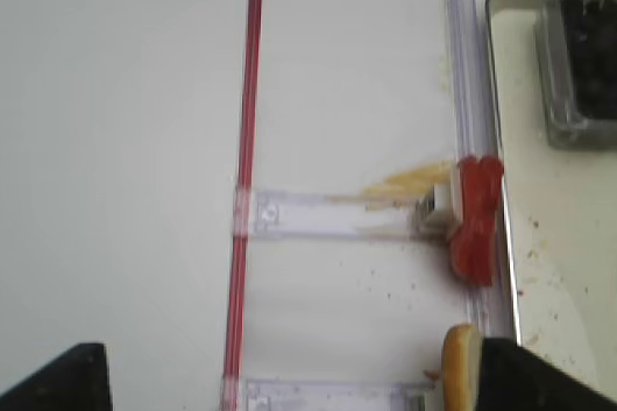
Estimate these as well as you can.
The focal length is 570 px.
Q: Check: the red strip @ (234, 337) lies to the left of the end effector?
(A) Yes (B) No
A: A
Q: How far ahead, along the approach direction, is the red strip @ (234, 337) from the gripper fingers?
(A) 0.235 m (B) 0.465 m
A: A
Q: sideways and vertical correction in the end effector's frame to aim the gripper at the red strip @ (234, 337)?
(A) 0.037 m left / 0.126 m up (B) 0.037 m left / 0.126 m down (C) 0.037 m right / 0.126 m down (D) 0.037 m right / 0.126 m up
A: B
